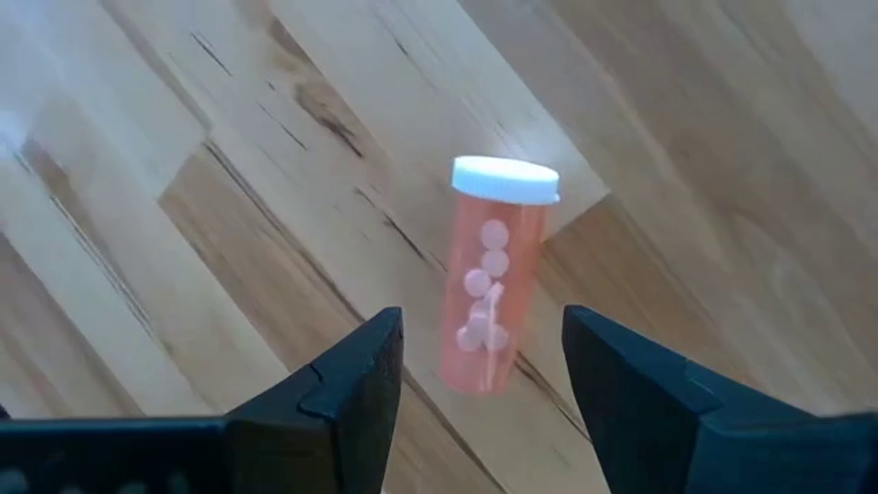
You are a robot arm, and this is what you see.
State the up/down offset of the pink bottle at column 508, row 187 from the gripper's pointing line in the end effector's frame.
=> up 32 millimeters
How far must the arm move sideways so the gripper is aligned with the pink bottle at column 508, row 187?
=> right 4 millimeters
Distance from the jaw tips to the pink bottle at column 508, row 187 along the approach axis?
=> 6 millimeters
